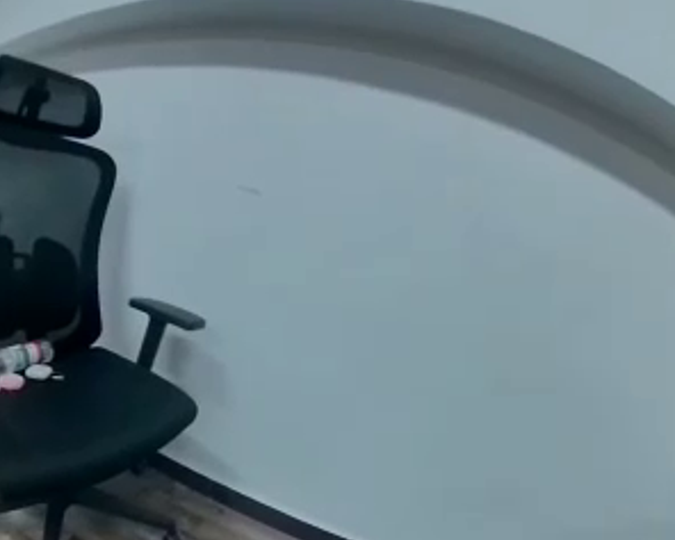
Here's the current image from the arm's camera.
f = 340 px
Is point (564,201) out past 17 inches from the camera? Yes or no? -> yes
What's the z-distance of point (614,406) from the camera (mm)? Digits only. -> 690
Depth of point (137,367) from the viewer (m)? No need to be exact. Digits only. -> 0.89
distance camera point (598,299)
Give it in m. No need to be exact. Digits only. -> 0.73
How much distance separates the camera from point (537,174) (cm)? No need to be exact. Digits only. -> 80
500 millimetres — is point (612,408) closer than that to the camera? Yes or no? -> no
